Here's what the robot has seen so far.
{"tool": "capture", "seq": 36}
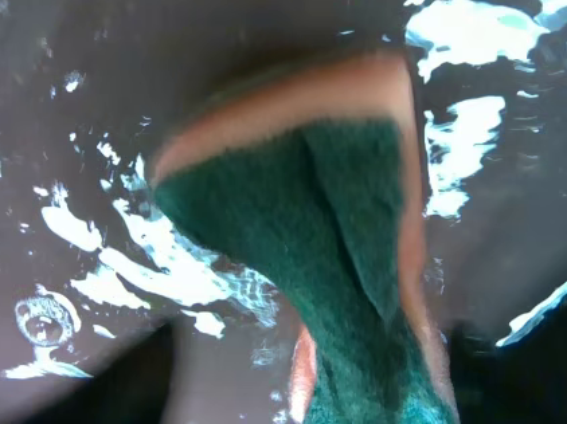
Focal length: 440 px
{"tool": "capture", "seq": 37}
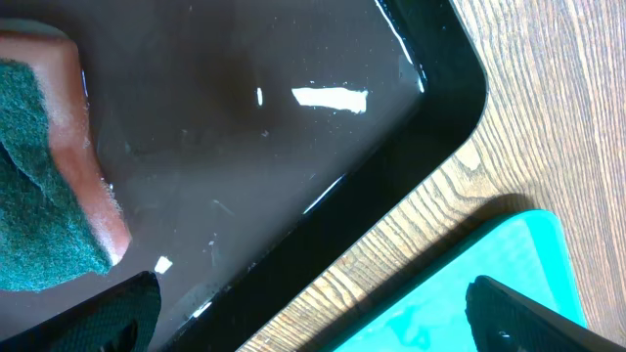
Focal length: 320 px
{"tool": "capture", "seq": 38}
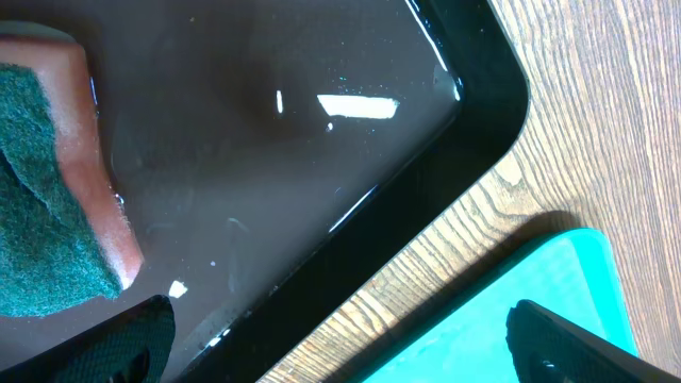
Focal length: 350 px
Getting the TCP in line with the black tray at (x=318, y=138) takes 1.0 centimeters left and 2.4 centimeters up.
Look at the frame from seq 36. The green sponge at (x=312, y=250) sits 8.5 centimeters from the camera.
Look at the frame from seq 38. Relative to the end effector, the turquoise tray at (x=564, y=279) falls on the right.
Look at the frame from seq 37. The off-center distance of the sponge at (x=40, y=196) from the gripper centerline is 10.0 centimeters left.
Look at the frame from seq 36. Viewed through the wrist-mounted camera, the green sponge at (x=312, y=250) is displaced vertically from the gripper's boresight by 2.3 centimeters up.
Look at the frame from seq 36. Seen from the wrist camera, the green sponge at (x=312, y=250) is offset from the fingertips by 0.1 centimeters right.
